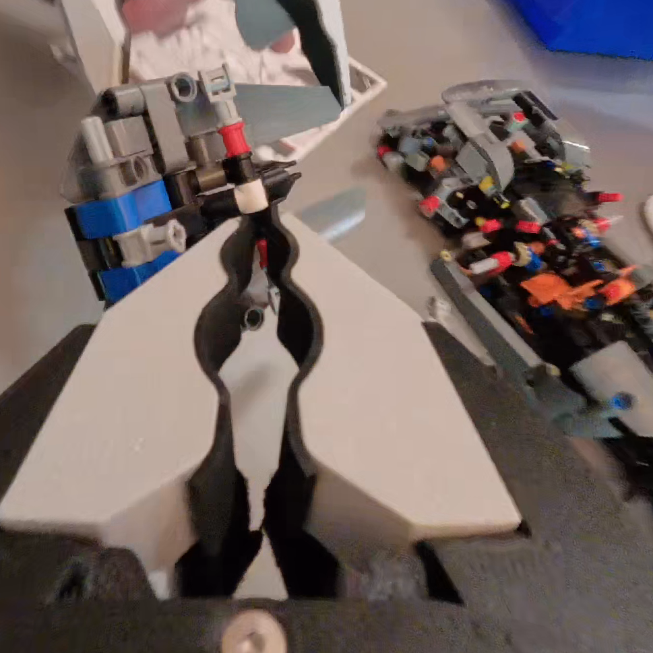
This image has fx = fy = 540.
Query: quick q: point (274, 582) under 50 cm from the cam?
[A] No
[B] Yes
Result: B
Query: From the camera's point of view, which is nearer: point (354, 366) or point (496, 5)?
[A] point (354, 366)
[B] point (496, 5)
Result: A
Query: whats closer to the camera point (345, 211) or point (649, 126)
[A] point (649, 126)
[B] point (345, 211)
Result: B
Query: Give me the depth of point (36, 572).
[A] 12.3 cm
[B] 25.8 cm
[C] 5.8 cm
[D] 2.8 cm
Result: C
